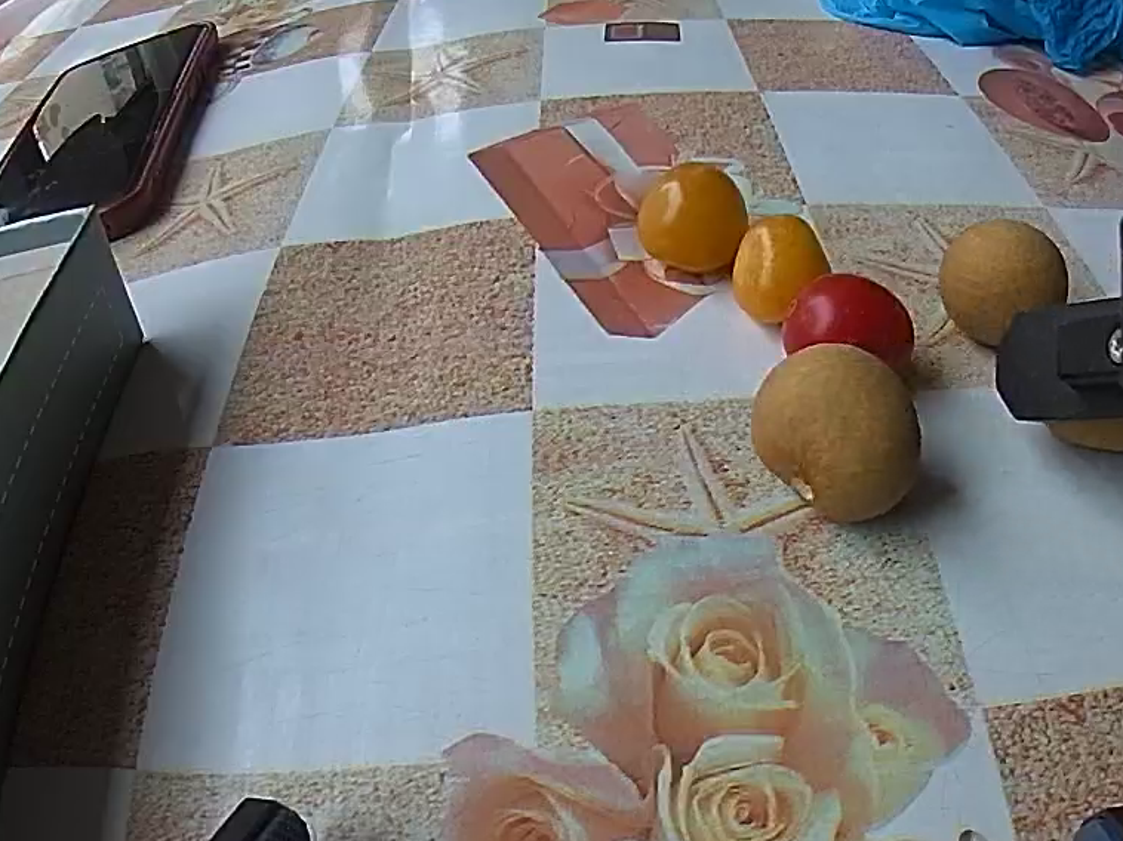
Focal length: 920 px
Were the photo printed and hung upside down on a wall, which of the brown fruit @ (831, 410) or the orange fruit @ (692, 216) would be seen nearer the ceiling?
the brown fruit
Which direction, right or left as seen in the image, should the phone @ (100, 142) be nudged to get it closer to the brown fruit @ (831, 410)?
right
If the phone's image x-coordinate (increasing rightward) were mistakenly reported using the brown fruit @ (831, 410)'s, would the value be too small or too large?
too large
